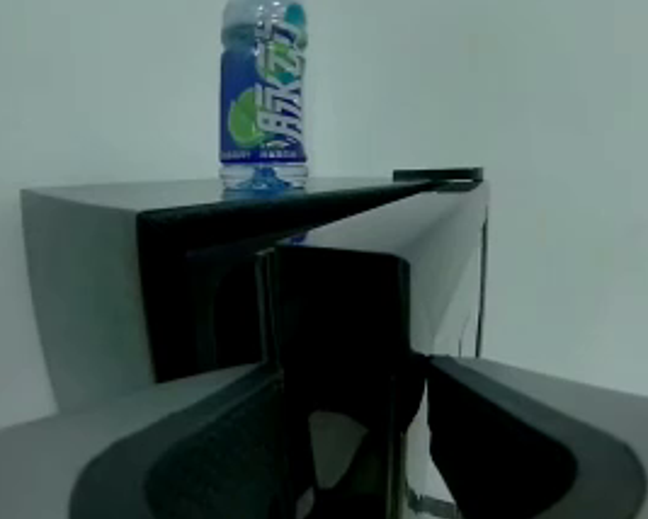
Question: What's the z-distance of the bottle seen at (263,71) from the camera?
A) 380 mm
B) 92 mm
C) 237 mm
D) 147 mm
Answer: C

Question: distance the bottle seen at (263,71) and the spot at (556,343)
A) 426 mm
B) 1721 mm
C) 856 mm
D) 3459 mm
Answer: C

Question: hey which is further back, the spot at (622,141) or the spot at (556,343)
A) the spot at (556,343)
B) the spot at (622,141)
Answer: A

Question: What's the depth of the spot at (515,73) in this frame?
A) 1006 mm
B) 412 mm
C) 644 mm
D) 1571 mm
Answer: C

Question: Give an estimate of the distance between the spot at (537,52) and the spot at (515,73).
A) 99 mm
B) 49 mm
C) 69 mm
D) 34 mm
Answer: C

